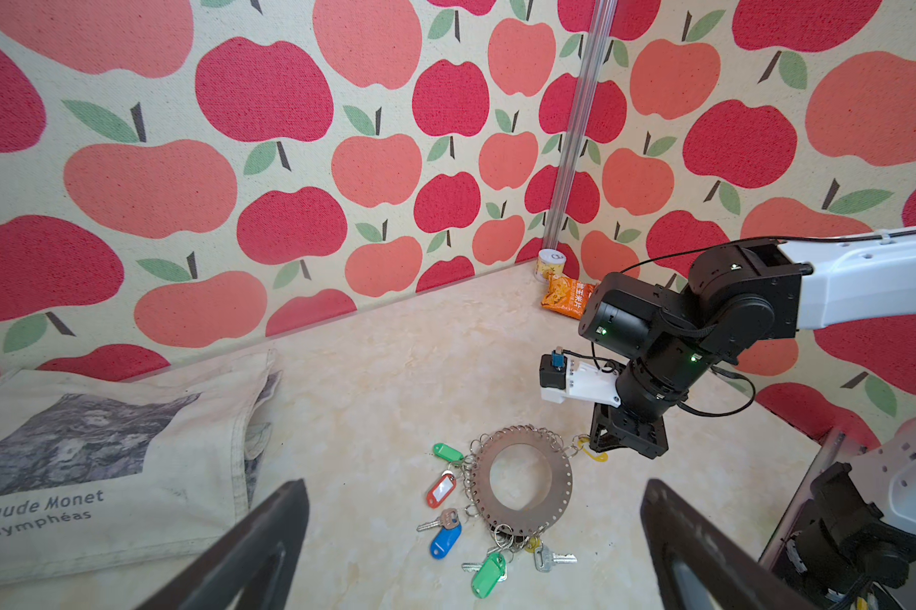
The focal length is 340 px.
What's the left-right, up-down, front-back correction to get the jaws on the green tag @ [489, 575]?
1) 2.2 centimetres left; 35.9 centimetres down; 16.1 centimetres forward 2) 2.2 centimetres right; 35.9 centimetres down; 16.1 centimetres forward 3) 2.2 centimetres left; 35.9 centimetres up; 16.1 centimetres forward 4) 2.2 centimetres right; 35.9 centimetres up; 16.1 centimetres forward
2
The red tag @ [445, 485] right of the gripper?
1) Yes 2) No
2
Compute the distance along the gripper's forward axis from the finger tips to the red tag @ [445, 485].
1) 25.6 centimetres 2) 12.8 centimetres
1
